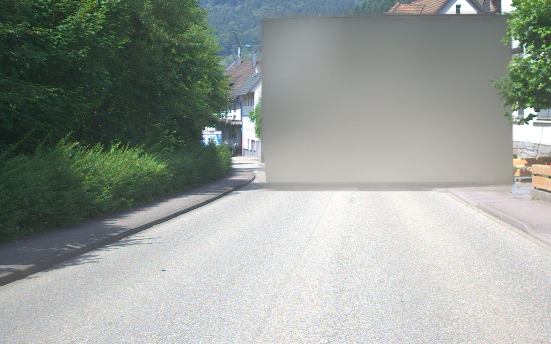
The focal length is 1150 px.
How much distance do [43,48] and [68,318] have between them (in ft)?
61.3

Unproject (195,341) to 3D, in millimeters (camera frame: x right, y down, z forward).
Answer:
(-638, 1342, 9154)

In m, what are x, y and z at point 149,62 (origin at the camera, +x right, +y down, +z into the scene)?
(-3.98, -3.45, 36.15)

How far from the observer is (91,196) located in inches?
880

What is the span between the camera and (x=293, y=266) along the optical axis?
47.6ft

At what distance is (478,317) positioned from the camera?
10368 mm

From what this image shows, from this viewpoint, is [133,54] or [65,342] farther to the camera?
[133,54]

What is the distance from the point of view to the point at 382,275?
1358 centimetres

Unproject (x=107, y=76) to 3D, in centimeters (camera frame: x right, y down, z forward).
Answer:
(-460, -262, 3144)

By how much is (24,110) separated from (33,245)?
7.75 meters

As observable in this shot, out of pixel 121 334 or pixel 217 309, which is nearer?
pixel 121 334

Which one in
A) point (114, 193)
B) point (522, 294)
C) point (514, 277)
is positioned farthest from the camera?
point (114, 193)

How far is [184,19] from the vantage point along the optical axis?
36.5m

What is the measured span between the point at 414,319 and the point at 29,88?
17.6 metres

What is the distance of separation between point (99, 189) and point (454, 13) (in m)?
59.2

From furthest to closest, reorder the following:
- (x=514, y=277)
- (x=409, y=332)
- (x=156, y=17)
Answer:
(x=156, y=17) → (x=514, y=277) → (x=409, y=332)

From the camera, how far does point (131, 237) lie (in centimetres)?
2062

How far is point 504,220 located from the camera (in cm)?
2265

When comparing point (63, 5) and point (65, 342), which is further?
point (63, 5)

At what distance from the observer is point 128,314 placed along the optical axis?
36.0 feet

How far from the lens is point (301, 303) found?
11.1 metres

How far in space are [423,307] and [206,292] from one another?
2513mm

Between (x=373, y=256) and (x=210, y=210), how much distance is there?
12.9 meters
